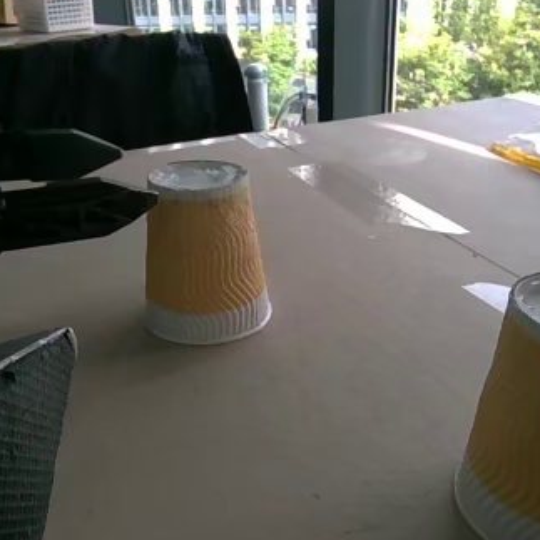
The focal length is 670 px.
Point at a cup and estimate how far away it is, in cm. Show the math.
Position in the image: (206, 288)
Edges: (208, 161), (208, 343)
Span in pixels = 343 - 161 = 182 px
True span: about 9.9 cm
Depth = focal length * true span / span in pixels = 670 * 9.9 / 182 = 36.4 cm
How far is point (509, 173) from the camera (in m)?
0.596
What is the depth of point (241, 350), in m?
0.357
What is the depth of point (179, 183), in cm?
35.1
